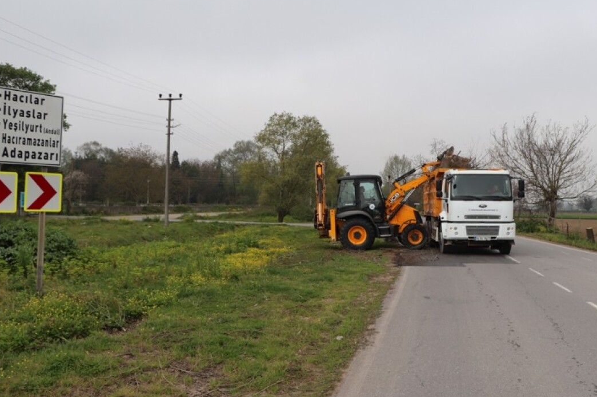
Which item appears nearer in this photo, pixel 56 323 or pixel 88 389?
pixel 88 389

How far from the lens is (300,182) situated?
55.0 metres

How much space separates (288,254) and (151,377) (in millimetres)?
13134

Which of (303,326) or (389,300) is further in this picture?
(389,300)

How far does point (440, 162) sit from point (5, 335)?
722 inches

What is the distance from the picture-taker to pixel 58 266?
39.7 feet

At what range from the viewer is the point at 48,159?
27.8 feet

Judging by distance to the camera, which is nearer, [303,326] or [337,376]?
[337,376]

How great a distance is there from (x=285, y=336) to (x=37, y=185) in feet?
15.6

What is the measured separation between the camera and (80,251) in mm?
13982

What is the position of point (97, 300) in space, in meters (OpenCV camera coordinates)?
(-3.14, 1.60, 7.95)

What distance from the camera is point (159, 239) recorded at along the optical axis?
29.5 metres

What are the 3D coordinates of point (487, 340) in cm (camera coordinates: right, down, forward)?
(259, 195, 679)

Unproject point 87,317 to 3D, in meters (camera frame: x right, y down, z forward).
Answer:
(-2.90, 1.64, 6.97)

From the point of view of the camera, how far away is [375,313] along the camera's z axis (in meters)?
8.66

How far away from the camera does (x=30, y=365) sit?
5.21m

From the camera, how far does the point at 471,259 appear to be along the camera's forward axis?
17.7m

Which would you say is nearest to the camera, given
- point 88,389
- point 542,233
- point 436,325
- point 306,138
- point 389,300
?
point 88,389

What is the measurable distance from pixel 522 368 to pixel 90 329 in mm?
5378

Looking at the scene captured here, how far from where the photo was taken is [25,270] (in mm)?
11264

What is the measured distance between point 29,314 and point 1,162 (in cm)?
250

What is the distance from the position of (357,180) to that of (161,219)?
32053 millimetres

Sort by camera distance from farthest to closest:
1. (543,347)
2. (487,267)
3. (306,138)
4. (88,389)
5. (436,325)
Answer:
(306,138), (487,267), (436,325), (543,347), (88,389)
